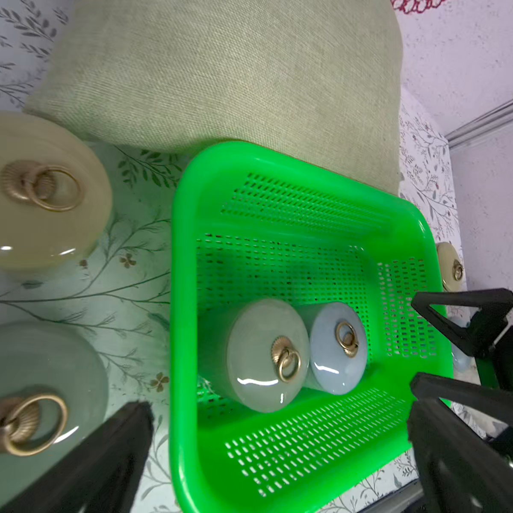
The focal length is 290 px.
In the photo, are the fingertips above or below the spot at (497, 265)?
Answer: Below.
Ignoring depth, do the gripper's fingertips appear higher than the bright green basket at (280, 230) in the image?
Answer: No.
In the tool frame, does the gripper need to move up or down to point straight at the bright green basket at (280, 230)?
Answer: Down.
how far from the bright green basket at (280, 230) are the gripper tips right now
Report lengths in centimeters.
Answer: 26.8 centimeters.
